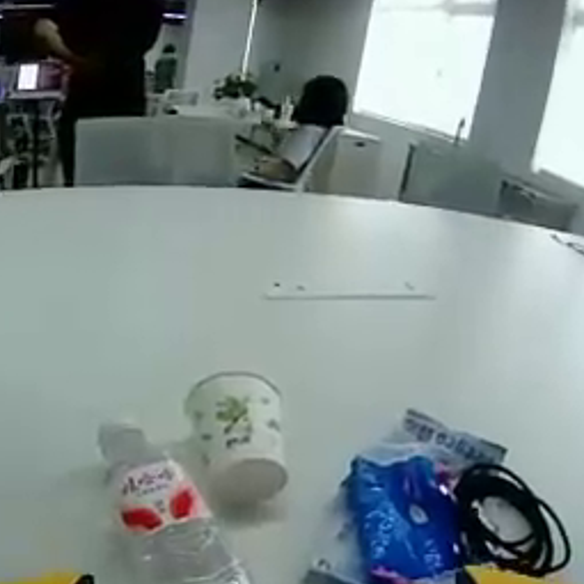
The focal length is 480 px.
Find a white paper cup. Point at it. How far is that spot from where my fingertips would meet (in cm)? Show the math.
Where the fingertips would meet: pixel (266, 552), depth ≈ 12.4 cm
White paper cup: pixel (232, 406), depth ≈ 33.9 cm
Forward = object depth - fingertip depth = 33.9 - 12.4 = 21.5 cm
Right of the fingertips ≈ -2.8 cm
Down from the fingertips ≈ -2.2 cm
Straight-line distance = √(forward² + right² + down²) = √(21.5² + (-2.8)² + (-2.2)²) = 21.8 cm
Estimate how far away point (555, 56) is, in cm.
218.4
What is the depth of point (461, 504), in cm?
32.7
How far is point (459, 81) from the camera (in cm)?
313.4
